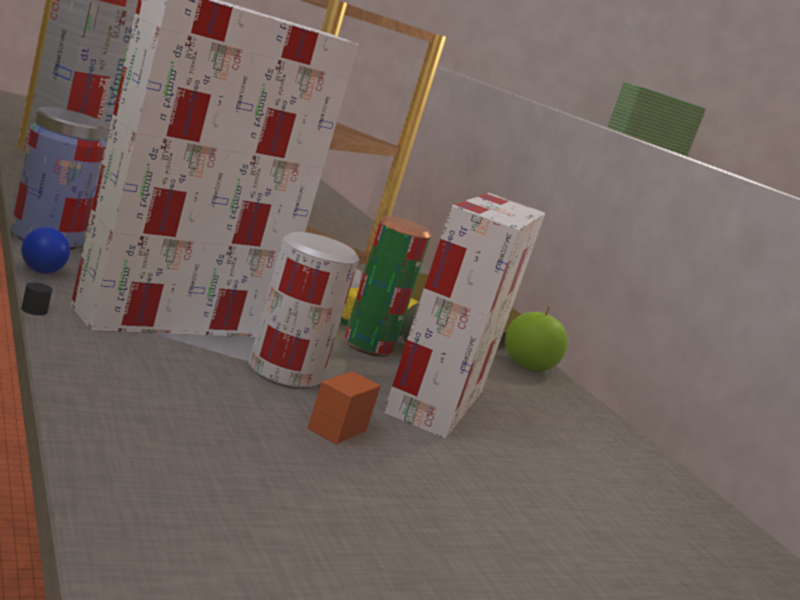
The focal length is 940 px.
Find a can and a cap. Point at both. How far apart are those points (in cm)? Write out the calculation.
Can: pixel (303, 310), depth ≈ 77.1 cm
Cap: pixel (36, 299), depth ≈ 77.4 cm
Offset in the image plane ≈ 22.1 cm
Depth offset = 77.4 - 77.1 = 0.3 cm
Total distance = sqrt(offset in the image plane^2 + depth offset^2) = sqrt(22.1^2 + 0.3^2) = 22.1 cm
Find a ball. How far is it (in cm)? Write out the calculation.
Pixel: (45, 250)
Edge pixels: (21, 250), (69, 250)
Span in pixels = 69 - 21 = 48 px
True span ≈ 4.1 cm
Depth = focal length * true span / span in pixels = 940 * 4.1 / 48 = 80.3 cm
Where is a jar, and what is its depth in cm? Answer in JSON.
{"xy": [59, 174], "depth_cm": 91.7}
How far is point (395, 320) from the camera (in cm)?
92.8
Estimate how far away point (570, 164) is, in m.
1.457
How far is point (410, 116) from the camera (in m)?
1.229
